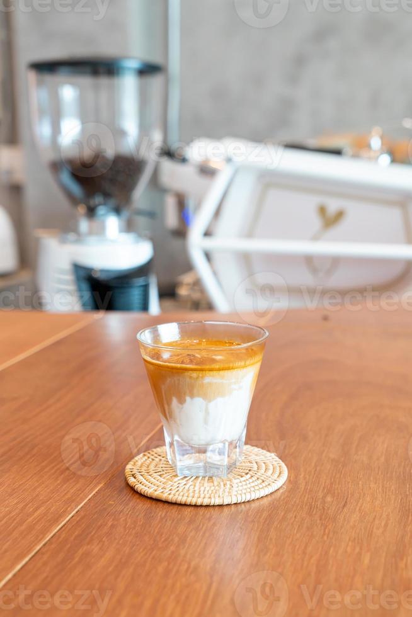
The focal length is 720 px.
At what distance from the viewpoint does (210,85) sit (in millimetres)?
3004

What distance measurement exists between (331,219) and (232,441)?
1.45 meters

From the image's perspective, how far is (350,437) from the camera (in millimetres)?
498

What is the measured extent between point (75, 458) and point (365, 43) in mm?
2807

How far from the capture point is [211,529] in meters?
0.36

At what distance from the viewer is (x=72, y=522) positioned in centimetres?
37

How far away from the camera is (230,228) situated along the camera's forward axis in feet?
5.94

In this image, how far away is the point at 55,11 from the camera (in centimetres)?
257

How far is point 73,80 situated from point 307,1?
150 cm

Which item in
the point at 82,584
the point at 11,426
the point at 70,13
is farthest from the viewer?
the point at 70,13

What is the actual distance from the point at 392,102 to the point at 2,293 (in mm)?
1742

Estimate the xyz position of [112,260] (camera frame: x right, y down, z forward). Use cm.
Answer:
(-21, -11, 161)

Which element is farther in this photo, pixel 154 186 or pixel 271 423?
pixel 154 186

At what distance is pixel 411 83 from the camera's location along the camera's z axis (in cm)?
292

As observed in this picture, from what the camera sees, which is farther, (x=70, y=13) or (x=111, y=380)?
(x=70, y=13)

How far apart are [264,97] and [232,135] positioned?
0.68 feet

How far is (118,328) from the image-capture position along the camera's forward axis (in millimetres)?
830

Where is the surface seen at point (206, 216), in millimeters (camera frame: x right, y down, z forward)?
(2, -215, 1685)

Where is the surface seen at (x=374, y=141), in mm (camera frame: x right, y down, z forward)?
(509, -505, 2170)

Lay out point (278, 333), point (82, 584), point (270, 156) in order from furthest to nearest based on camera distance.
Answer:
point (270, 156) > point (278, 333) > point (82, 584)

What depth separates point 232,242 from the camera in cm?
168

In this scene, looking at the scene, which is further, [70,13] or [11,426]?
[70,13]

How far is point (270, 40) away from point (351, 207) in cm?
144
